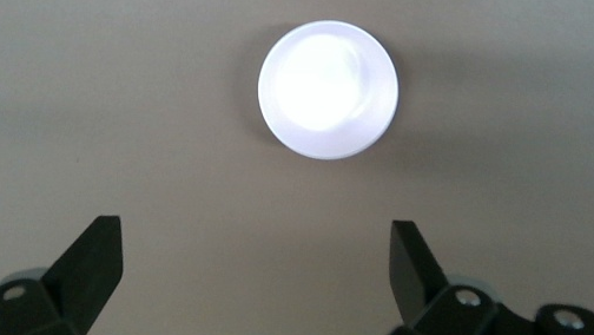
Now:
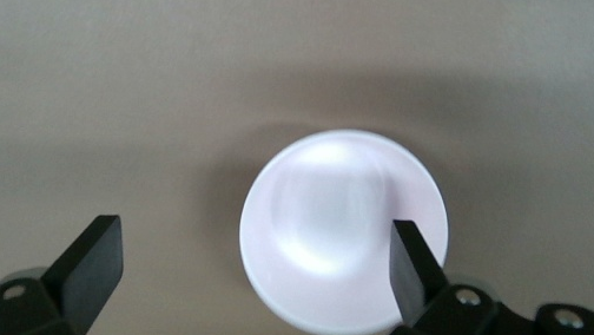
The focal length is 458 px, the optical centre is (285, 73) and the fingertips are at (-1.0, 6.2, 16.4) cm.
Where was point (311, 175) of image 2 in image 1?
[306, 58]
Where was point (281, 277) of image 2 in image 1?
[289, 128]
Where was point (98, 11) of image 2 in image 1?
out of view
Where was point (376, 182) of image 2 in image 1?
[352, 61]
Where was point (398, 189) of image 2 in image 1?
[368, 65]
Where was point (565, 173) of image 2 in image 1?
[487, 58]
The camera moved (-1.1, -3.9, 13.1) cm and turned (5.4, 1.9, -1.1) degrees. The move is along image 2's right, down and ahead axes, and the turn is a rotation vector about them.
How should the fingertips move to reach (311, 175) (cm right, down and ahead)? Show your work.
Same point in image 1: (306, 58)
Lens distortion: small
Corrected for the turn = (306, 58) rotated by (-5.4, -1.9, 1.1) degrees = (291, 101)
Parallax in y = 101 − 175 = -74 px
Pixels from centre = 101 − 73 = 28 px
Depth = (focal length × move down − pixels from centre × move ahead) ÷ parallax = (458 × (-3.9) − 28 × 13.1) ÷ (-74) = (-1786.2 − 366.8) ÷ (-74) = -2153 ÷ (-74) = 29.1 cm
Right of the camera = (x − centre x) × depth ÷ focal length = (311 − 285) × 29.1 ÷ 458 = 1.7 cm
Down from the camera = (y − centre y) × depth ÷ focal length = (175 − 73) × 29.1 ÷ 458 = 6.5 cm
Offset = (right, down, depth) − fingertips = (1.7, 6.5, 29.1) − (-1.0, 6.2, 16.4) = (2.7, 0.3, 12.7) cm
Would closing now pinch that exact spot? no
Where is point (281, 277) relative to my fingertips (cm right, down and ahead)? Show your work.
Same point in image 1: (289, 128)
Lens distortion: small
Corrected for the turn = (289, 128) rotated by (-5.4, -1.9, 1.1) degrees = (272, 172)
Parallax in y = 172 − 277 = -105 px
Pixels from centre = 172 − 73 = 99 px
Depth = (focal length × move down − pixels from centre × move ahead) ÷ parallax = (458 × (-3.9) − 99 × 13.1) ÷ (-105) = (-1786.2 − 1296.9) ÷ (-105) = -3083.1 ÷ (-105) = 29.4 cm
Right of the camera = (x − centre x) × depth ÷ focal length = (281 − 285) × 29.4 ÷ 458 = -0.3 cm
Down from the camera = (y − centre y) × depth ÷ focal length = (277 − 73) × 29.4 ÷ 458 = 13.1 cm
Offset = (right, down, depth) − fingertips = (-0.3, 13.1, 29.4) − (-1.0, 6.2, 16.4) = (0.7, 6.9, 13.0) cm
Would closing now pinch that exact spot? no
